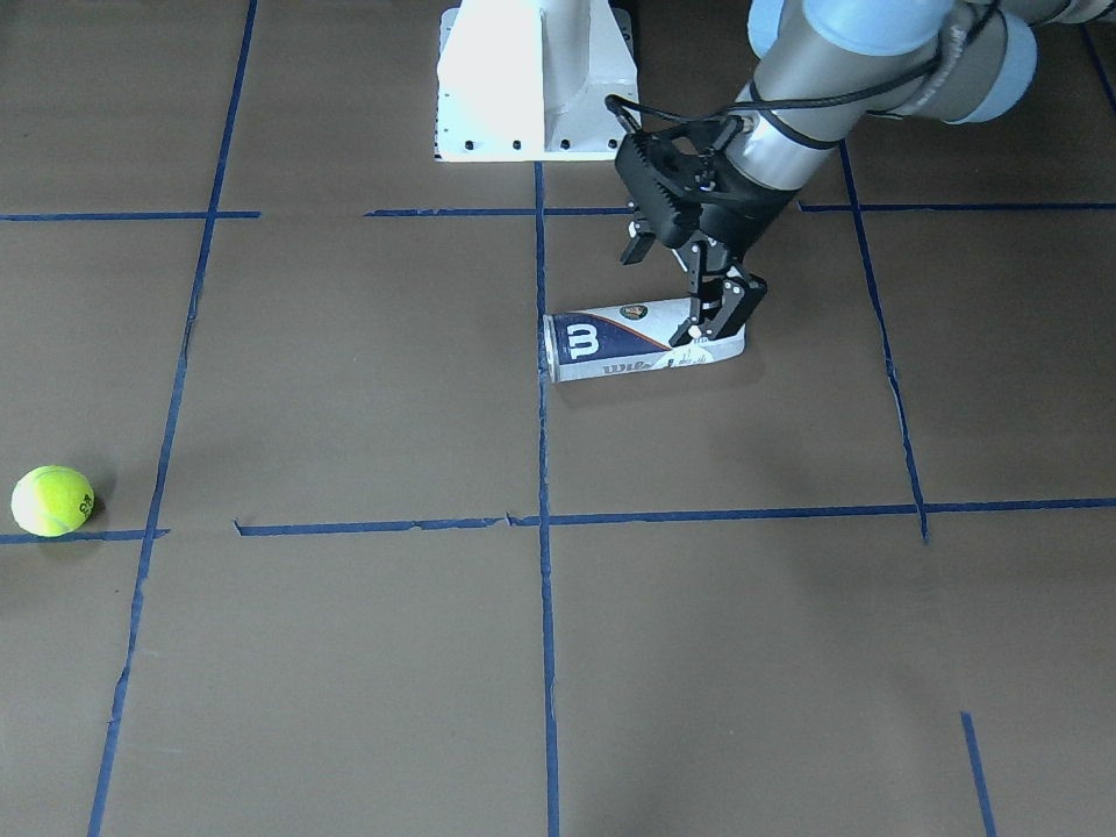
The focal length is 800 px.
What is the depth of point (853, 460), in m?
0.880
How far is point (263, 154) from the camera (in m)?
1.013
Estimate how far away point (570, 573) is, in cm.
81.1
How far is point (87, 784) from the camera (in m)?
0.717
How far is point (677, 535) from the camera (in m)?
0.830
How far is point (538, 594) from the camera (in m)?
0.803
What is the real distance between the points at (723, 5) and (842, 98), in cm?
77.3
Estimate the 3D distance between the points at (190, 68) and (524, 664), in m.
0.896
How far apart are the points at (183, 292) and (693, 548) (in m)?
0.648
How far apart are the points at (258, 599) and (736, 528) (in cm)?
48.5
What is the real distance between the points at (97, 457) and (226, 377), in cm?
15.1
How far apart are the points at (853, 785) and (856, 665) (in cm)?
10.8
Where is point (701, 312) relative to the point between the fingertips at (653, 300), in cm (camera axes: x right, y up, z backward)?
3.4, -1.9, 6.2
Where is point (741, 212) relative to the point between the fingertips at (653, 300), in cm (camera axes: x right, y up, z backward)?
5.4, 4.3, 13.1
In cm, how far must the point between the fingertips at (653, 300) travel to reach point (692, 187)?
18.3
